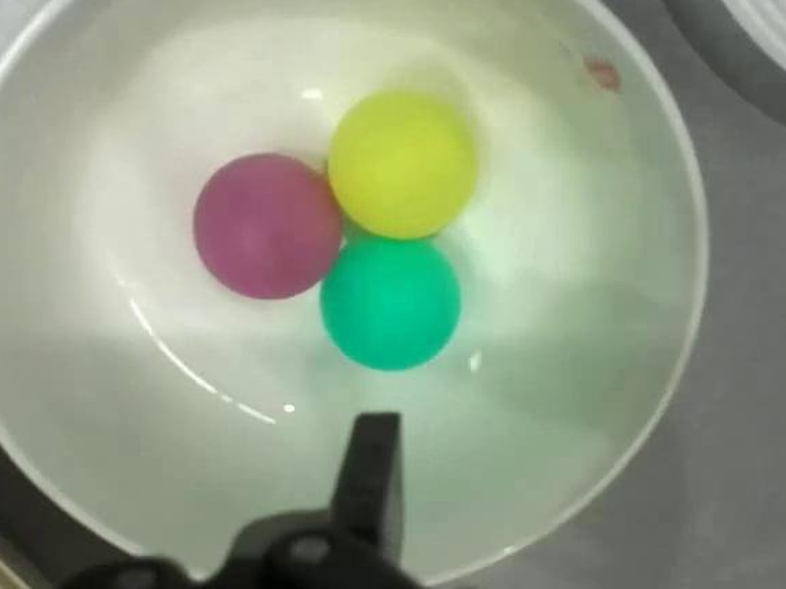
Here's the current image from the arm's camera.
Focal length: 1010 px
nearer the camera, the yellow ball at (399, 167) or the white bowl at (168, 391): The yellow ball
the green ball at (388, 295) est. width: 3.9 centimeters
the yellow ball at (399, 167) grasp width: 3.9 centimeters
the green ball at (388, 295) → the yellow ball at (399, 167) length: 3.6 centimeters
